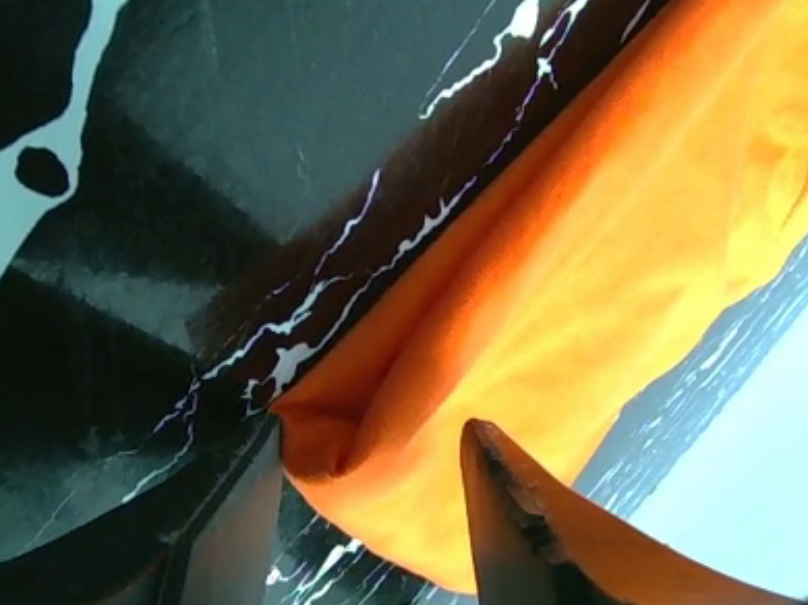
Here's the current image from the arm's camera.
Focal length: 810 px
- Find: distance between gripper tips and the orange cloth at pixel (668, 195). Report lengths in centimeters. Answer in JSON.
- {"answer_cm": 9.7}
